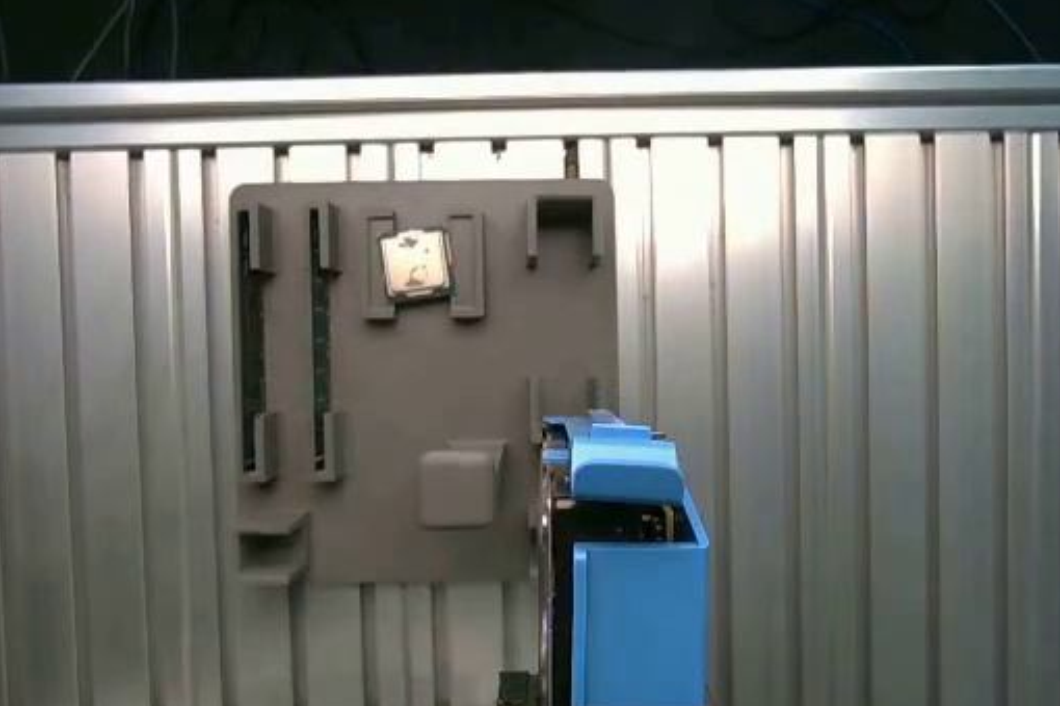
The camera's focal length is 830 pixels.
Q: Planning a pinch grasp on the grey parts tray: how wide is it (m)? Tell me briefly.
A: Maybe 0.199 metres.
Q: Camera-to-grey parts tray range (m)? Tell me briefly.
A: That's 0.443 metres.
